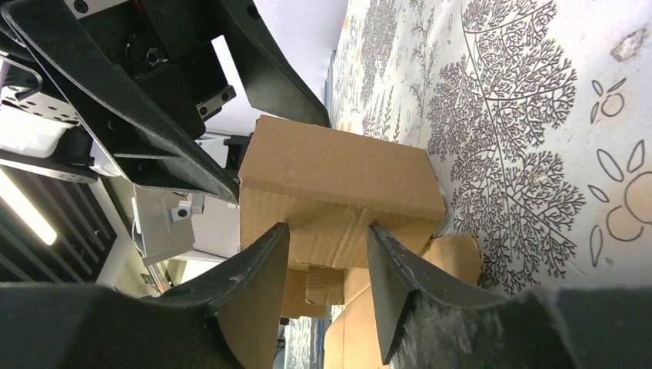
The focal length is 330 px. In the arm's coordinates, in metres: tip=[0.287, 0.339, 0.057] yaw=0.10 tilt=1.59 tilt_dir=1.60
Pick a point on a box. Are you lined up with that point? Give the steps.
Box: at (331, 181)
Going straight down, the gripper lands at: (327, 229)
Gap right in the picture ≈ 0.018 m
Gap up in the picture ≈ 0.012 m
Picture right, in the arm's axes = (cos(yaw), sin(yaw)) = (cos(0.10), sin(0.10)) = (0.995, 0.100)
Picture up, in the arm's axes = (-sin(yaw), cos(yaw)) = (-0.100, 0.995)
Move = gap right * picture right + gap up * picture up = 0.018 * (0.995, 0.100) + 0.012 * (-0.100, 0.995) = (0.017, 0.014) m
New position = tip + move = (0.287, 0.339) + (0.017, 0.014) = (0.304, 0.353) m
Length of the move = sqrt(0.017^2 + 0.014^2) = 0.022 m
Lined up (within 0.02 m)? 0.022 >= 0.02, so no
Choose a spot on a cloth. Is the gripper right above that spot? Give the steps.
Cloth: at (503, 84)
Going straight down, the gripper lands at: (327, 229)
Gap right in the picture ≈ 0.072 m
Gap up in the picture ≈ 0.022 m
Picture right, in the arm's axes = (cos(yaw), sin(yaw)) = (cos(0.10), sin(0.10)) = (0.995, 0.100)
Picture up, in the arm's axes = (-sin(yaw), cos(yaw)) = (-0.100, 0.995)
Move = gap right * picture right + gap up * picture up = 0.072 * (0.995, 0.100) + 0.022 * (-0.100, 0.995) = (0.069, 0.029) m
New position = tip + move = (0.287, 0.339) + (0.069, 0.029) = (0.356, 0.368) m
Length of the move = sqrt(0.069^2 + 0.029^2) = 0.075 m
Lined up (within 0.02 m)? 0.075 >= 0.02, so no
